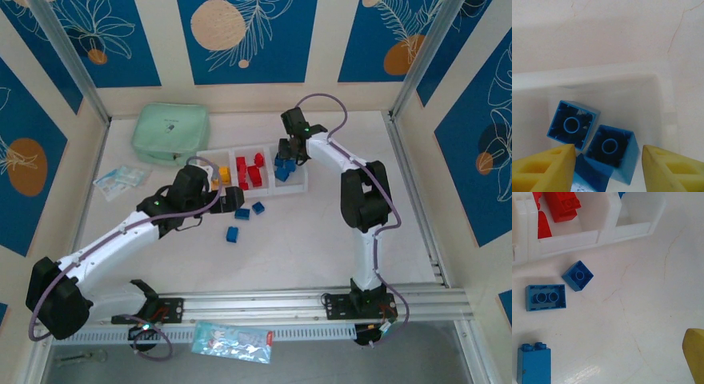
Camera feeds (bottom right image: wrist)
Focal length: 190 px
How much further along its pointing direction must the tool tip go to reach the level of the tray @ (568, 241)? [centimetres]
16.9 centimetres in the pointing direction.
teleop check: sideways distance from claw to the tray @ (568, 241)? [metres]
0.025 metres left or so.
